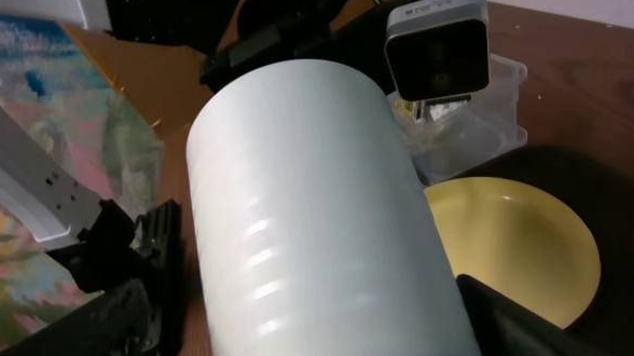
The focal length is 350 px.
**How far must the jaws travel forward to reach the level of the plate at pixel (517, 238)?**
Approximately 21.2 cm

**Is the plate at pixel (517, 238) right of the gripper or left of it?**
Right

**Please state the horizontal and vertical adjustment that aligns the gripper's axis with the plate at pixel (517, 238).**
Right: 21.6 cm; down: 12.1 cm

